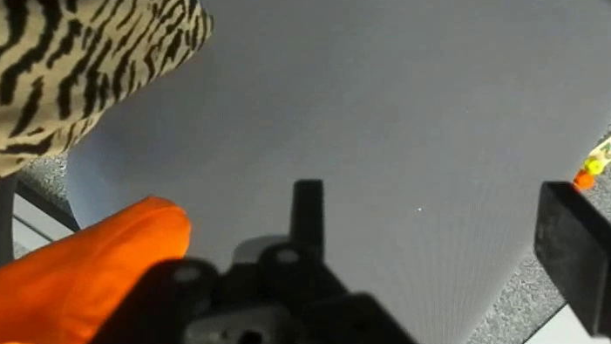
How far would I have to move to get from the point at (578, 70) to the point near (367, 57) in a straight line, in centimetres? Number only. 21.9
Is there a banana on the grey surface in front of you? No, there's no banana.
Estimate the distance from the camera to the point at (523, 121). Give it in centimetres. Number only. 65.9
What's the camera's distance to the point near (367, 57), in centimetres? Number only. 60.5
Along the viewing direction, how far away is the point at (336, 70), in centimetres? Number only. 60.7
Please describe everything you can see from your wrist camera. A smooth grey surface with a rounded edge fills most of the view, with speckled grey flooring visible beyond it. At the left are a tan item with black tiger-like stripes and a bright orange item, and a small patch of yellow and orange shows at the right edge. Dark, blurry gripper parts reach in from the bottom and the right.
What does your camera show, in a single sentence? It shows black gripper parts over a grey surface, with a striped tan-and-black item and a bright orange item on the left.
